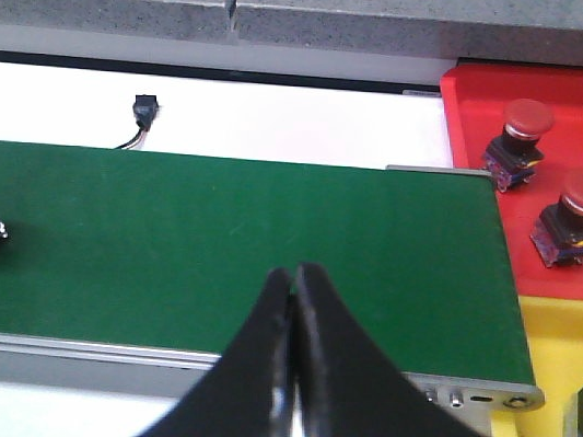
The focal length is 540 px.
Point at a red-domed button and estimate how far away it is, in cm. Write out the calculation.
Position in the image: (527, 116)
Opposite edges: (510, 102), (547, 131)
Size in the image = sqrt((547 - 510)^2 + (131 - 102)^2) = 47 px
Physical size: about 3.5 cm
Distance = focal length * physical size / size in the image = 540 * 3.5 / 47 = 40.2 cm
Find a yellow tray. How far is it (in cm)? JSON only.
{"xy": [575, 335], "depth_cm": 37.2}
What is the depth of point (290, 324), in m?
0.089
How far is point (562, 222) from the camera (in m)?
0.391
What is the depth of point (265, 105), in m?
0.545
